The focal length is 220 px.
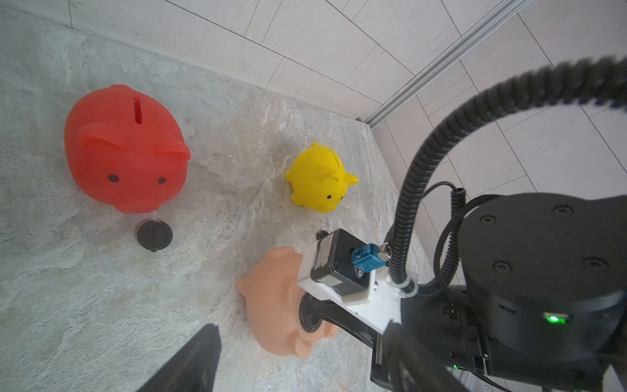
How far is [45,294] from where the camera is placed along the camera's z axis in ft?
0.636

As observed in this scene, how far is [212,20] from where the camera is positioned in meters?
0.361

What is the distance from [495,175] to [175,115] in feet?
2.587

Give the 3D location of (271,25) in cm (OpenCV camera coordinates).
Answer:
(-5.9, -30.9, 40.1)

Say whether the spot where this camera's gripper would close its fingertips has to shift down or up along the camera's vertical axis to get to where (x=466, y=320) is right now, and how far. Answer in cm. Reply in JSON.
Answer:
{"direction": "down", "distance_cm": 2.9}

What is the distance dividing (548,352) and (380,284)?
0.091m

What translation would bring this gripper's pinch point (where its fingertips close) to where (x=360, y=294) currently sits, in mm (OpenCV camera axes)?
(40, 8, 60)

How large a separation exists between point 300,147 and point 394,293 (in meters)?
0.384

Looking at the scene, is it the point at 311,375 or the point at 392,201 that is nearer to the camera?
the point at 311,375

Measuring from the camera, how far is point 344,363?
0.359 meters

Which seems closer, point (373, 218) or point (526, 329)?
point (526, 329)

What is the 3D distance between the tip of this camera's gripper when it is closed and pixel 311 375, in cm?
28.6

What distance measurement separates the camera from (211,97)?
0.391 meters

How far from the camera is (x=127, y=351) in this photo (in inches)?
8.34

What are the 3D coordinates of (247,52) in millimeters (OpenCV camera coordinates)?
(-112, -283, 432)

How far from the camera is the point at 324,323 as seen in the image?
0.258m

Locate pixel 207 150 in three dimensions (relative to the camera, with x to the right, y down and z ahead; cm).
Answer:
(-15.3, -8.2, 34.8)

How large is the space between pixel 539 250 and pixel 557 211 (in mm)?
24

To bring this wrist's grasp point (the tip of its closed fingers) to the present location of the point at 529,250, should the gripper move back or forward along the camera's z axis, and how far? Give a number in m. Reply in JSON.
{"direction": "forward", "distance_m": 0.018}

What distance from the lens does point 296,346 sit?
9.47 inches

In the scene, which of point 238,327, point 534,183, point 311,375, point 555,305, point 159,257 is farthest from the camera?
point 534,183

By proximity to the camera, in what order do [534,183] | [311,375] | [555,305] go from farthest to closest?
[534,183] > [311,375] > [555,305]

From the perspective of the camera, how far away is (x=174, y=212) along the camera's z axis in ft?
0.937

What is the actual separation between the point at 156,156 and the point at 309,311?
0.217 meters

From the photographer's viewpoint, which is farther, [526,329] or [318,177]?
[318,177]

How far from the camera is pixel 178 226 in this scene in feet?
0.925

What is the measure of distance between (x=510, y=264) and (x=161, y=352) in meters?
0.303
